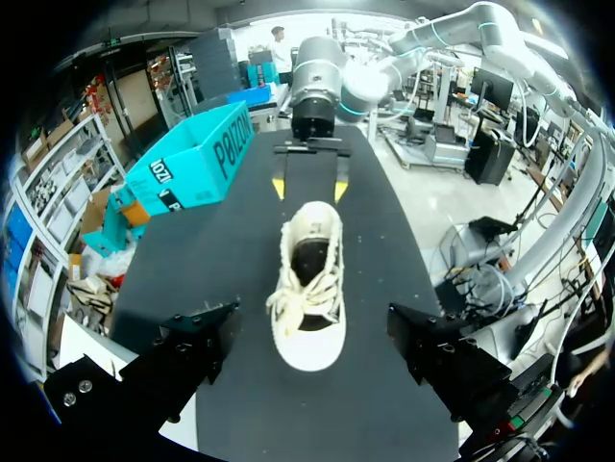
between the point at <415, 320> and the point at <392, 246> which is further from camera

The point at <392, 246>

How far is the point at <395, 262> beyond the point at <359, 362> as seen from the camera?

Approx. 9.6 cm

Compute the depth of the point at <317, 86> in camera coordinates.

Approx. 29.2 cm

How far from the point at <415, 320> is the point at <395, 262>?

Approx. 26.8 cm

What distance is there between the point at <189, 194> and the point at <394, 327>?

Approx. 49.8 cm

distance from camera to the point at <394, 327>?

Approx. 9.1 cm

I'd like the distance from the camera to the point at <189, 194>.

Approx. 42.3 cm

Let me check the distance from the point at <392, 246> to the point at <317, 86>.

Approx. 32.3 cm

